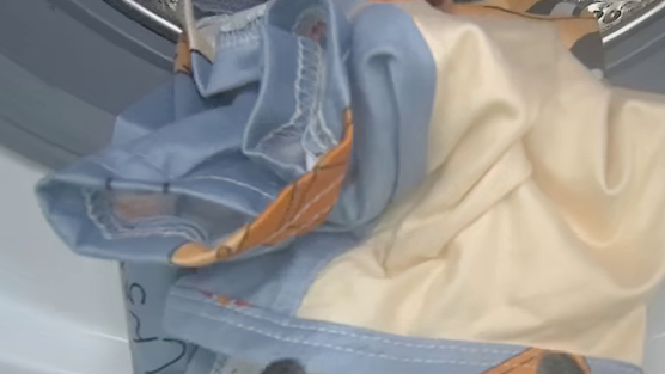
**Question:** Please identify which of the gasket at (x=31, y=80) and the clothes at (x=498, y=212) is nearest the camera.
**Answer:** The clothes

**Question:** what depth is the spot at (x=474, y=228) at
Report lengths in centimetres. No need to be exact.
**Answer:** 14 cm

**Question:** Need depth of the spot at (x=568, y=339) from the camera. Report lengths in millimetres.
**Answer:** 137 mm

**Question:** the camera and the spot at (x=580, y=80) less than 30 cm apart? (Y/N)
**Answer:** Y

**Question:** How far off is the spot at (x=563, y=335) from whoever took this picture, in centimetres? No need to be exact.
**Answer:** 14 cm

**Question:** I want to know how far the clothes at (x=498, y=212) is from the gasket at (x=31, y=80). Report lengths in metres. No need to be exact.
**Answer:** 0.13 m

